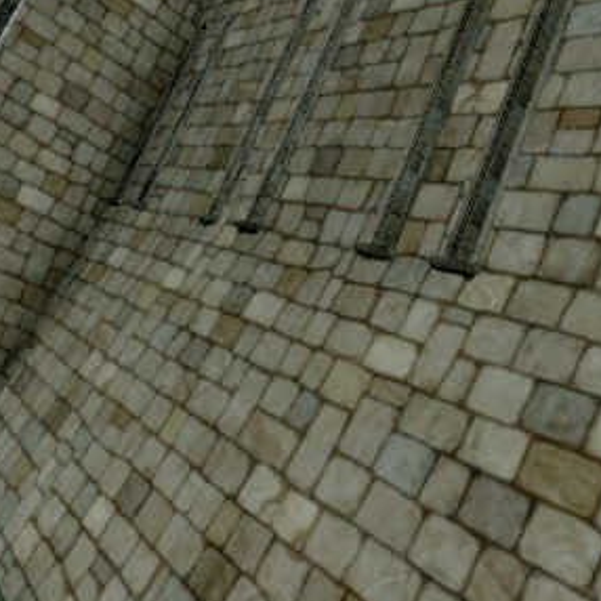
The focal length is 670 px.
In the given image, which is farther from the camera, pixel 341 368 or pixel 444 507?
pixel 341 368

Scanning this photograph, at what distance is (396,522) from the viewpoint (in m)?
4.68

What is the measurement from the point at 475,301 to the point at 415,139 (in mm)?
2005

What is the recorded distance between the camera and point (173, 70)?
11.7m

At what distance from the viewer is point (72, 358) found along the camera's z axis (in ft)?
30.1

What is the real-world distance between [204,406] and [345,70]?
414 cm

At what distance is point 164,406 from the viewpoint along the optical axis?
7169mm

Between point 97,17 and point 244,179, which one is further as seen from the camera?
point 97,17

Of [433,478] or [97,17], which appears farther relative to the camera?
[97,17]

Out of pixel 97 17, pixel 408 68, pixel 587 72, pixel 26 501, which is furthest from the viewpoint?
pixel 97 17

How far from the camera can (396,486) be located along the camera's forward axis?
190 inches

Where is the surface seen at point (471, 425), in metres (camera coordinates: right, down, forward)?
(1.17, 0.82, 4.66)

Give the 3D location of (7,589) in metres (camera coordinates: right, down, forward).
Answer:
(-2.92, 2.83, 7.30)

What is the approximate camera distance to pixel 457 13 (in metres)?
6.59

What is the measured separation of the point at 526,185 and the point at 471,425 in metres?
1.95

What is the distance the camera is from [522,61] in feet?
18.6

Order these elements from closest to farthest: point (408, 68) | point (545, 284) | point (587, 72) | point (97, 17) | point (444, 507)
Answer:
point (444, 507) < point (545, 284) < point (587, 72) < point (408, 68) < point (97, 17)

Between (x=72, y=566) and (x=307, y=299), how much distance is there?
131 inches

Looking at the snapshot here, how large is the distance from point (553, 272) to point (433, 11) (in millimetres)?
3603

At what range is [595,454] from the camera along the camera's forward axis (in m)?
4.00

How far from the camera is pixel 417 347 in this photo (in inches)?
210

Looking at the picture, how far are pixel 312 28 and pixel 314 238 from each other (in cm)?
346

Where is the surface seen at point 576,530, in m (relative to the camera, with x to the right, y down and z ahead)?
(1.54, 1.25, 3.88)
